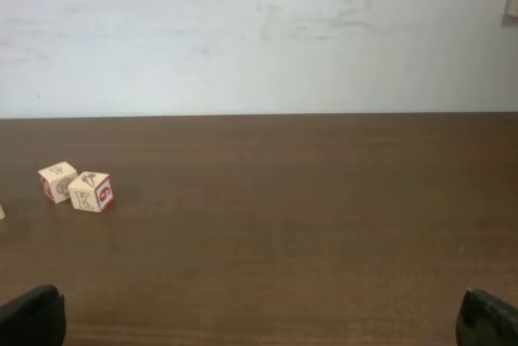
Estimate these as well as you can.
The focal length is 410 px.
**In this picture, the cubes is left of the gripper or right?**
left

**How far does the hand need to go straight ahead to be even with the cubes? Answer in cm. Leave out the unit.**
28.3

